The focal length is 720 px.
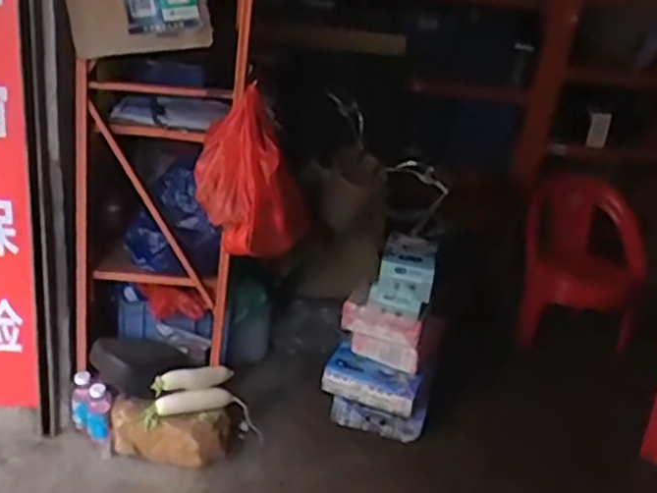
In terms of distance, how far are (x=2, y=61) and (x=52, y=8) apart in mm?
180

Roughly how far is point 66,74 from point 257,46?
0.938 metres

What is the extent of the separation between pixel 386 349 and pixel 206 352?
596mm

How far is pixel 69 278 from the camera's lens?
6.582 ft

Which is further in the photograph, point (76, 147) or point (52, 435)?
point (52, 435)

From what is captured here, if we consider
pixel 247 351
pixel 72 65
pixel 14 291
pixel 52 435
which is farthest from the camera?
pixel 247 351

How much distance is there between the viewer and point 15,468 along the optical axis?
2.029 m

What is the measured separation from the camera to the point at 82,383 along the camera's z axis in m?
2.111

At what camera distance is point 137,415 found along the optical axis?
2.084 metres

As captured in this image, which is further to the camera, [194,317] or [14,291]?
[194,317]

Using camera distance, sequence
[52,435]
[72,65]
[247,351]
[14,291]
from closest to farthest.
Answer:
[72,65] < [14,291] < [52,435] < [247,351]

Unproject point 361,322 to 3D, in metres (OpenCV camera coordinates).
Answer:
(0.110, 0.252, 2.396)

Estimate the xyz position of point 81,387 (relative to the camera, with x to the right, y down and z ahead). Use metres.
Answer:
(-0.731, 0.417, 2.113)

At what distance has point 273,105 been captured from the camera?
8.904 ft

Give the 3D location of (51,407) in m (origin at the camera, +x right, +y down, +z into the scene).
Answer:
(-0.824, 0.478, 2.125)

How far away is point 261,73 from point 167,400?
4.001ft

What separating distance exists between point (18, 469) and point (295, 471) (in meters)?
0.789

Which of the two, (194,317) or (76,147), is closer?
(76,147)

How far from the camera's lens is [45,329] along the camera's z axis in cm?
202.6

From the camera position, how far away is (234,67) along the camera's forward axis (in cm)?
185.1

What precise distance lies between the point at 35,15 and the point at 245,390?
1.598 meters

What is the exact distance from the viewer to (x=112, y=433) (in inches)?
81.30

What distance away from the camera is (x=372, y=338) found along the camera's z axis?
2430 mm
